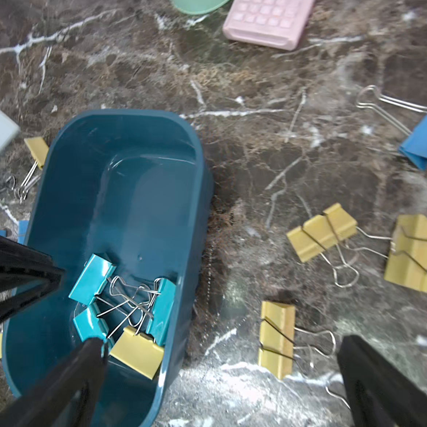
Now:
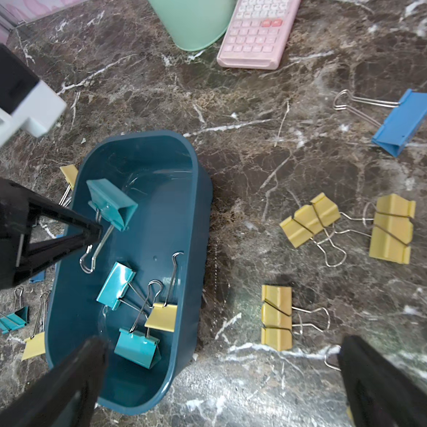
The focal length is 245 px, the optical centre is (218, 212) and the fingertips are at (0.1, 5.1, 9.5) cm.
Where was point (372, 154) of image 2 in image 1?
[396, 164]
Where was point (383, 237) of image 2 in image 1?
[406, 262]
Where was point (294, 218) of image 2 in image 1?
[304, 229]
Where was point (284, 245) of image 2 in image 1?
[289, 257]
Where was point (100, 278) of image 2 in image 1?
[72, 273]
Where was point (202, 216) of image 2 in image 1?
[201, 220]
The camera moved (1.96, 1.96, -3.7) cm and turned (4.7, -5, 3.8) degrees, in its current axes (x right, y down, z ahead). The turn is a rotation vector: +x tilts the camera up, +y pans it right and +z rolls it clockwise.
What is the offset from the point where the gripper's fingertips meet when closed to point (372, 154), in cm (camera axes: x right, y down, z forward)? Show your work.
In image 1: (396, 164)
Lens distortion: small
With the camera's turn undone = (396, 164) rotated by (-4.7, 5, -3.8) degrees = (425, 169)
Shift in x = 425 − 372 = 53 px
Pixels from centre = 425 − 218 = 207 px
Depth = (focal length × move right − pixels from centre × move ahead) / shift = (245 × 1.96 − 207 × (-3.7)) / 53 = (480.2 − (-765.9)) / 53 = 1246.1 / 53 = 23.5 cm
Right of the camera ≈ 14.8 cm
Down from the camera ≈ -5.2 cm
From the fingertips = (right, down, depth) − fingertips = (14.8, -5.2, 23.5) − (0.1, 5.1, 9.5) = (14.7, -10.3, 14.0) cm
Between the fingers? no
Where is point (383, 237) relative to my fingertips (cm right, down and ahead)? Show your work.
In image 1: (406, 262)
Lens distortion: small
With the camera's turn undone = (406, 262) rotated by (-4.7, 5, -3.8) degrees = (451, 273)
Shift in x = 451 − 383 = 68 px
Pixels from centre = 451 − 218 = 233 px
Depth = (focal length × move right − pixels from centre × move ahead) / shift = (245 × 1.96 − 233 × (-3.7)) / 68 = (480.2 − (-862.1)) / 68 = 1342.3 / 68 = 19.7 cm
Right of the camera = (x − centre x) × depth / focal length = (383 − 218) × 19.7 / 245 = 13.3 cm
Down from the camera = (y − centre y) × depth / focal length = (237 − 212) × 19.7 / 245 = 2.0 cm
From the fingertips = (right, down, depth) − fingertips = (13.3, 2.0, 19.7) − (0.1, 5.1, 9.5) = (13.2, -3.1, 10.2) cm
Between the fingers? no
